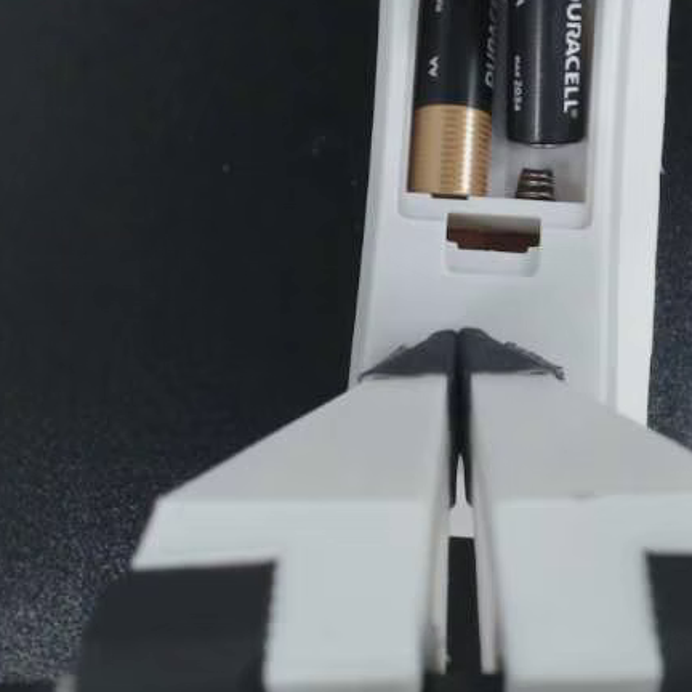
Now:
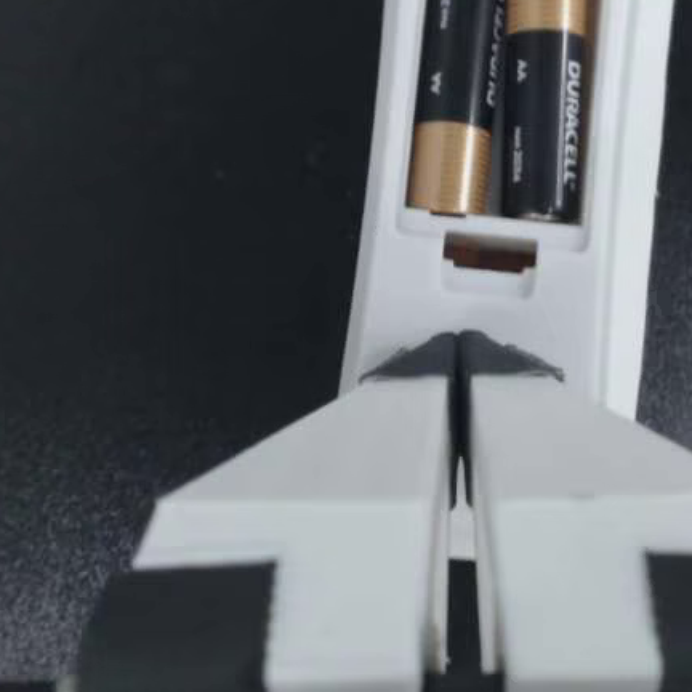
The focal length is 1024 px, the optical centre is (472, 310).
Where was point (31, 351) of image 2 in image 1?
[45, 350]
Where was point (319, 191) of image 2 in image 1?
[324, 180]
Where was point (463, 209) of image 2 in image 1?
[465, 190]
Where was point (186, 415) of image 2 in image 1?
[200, 408]
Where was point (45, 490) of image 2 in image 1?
[64, 487]
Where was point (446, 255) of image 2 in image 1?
[449, 237]
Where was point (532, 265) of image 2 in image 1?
[535, 244]
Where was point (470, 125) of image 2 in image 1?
[469, 107]
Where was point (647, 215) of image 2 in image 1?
[652, 190]
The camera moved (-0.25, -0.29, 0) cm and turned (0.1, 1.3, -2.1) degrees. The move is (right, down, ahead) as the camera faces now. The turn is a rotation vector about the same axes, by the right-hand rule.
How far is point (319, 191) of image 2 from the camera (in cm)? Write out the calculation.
Match in image 1: (324, 180)
Lens distortion: small
Corrected for the turn = (324, 180) rotated by (-0.1, -1.3, 2.1) degrees = (305, 176)
Shift in y = 176 - 191 = -15 px
Pixels from centre = 176 - 310 = -134 px
Depth = (focal length · move down - pixels from centre · move ahead) / shift = (1024 · (-0.29) - (-134) · 0) / (-15) = (-296.96 - 0) / (-15) = -296.96 / (-15) = 19.8 cm
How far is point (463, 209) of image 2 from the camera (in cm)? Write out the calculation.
Match in image 1: (465, 190)
Lens distortion: small
Corrected for the turn = (465, 190) rotated by (-0.1, -1.3, 2.1) degrees = (446, 191)
Shift in y = 191 - 209 = -18 px
Pixels from centre = 191 - 310 = -119 px
Depth = (focal length · move down - pixels from centre · move ahead) / shift = (1024 · (-0.29) - (-119) · 0) / (-18) = (-296.96 - 0) / (-18) = -296.96 / (-18) = 16.5 cm
